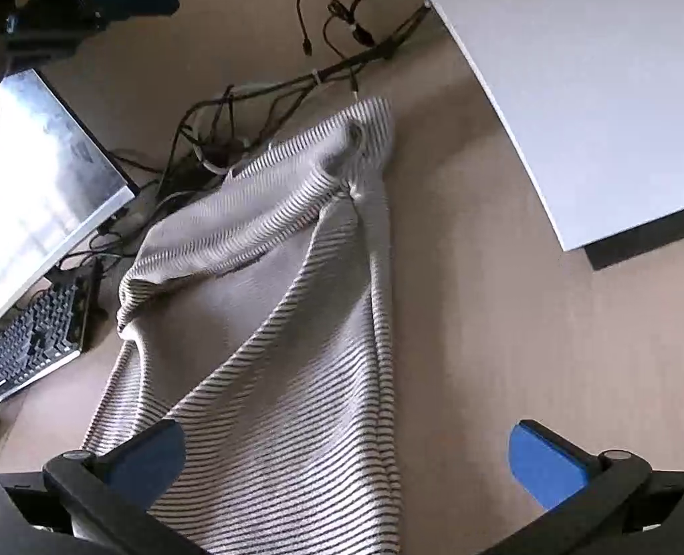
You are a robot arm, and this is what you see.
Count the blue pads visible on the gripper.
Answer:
Two blue pads
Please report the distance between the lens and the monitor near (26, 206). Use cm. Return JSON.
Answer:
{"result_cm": 51.2}
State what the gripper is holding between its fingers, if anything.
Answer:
The gripper is open and holding nothing between its fingers.
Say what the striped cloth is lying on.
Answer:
The striped cloth is lying on a tan tabletop.
